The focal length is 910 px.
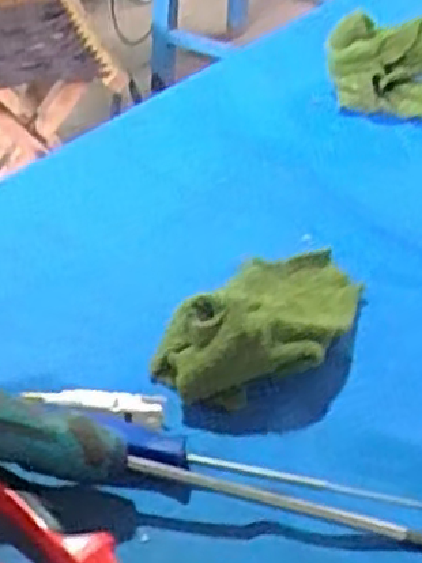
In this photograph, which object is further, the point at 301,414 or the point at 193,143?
the point at 193,143

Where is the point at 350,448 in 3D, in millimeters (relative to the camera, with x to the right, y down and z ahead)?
(63, 76, 416)

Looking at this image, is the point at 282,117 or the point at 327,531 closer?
the point at 327,531

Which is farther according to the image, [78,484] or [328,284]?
[328,284]

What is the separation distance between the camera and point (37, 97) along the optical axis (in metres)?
1.550

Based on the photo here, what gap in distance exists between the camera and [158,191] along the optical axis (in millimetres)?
565

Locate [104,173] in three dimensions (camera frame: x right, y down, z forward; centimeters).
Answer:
(-6.7, -6.8, 57.6)

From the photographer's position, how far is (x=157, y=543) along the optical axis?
36.9cm

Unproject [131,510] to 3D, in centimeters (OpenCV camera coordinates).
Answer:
(-3.3, 9.7, 37.8)

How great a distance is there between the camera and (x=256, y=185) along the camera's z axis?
0.575 meters

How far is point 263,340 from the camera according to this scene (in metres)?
0.413

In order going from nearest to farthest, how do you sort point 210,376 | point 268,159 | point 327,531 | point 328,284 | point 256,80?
1. point 327,531
2. point 210,376
3. point 328,284
4. point 268,159
5. point 256,80

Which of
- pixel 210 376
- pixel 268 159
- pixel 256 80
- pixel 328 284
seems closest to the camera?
pixel 210 376

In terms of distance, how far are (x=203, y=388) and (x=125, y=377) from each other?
0.037 metres

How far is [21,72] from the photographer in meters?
1.498

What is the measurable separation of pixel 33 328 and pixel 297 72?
31.0 centimetres

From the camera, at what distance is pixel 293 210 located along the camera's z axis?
1.823ft

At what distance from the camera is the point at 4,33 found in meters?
1.511

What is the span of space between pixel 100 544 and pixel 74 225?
250 millimetres

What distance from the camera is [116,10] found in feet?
6.901

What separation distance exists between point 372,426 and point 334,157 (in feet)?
0.769

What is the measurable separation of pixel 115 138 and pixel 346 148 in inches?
6.00

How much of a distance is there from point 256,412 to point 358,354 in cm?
6.7
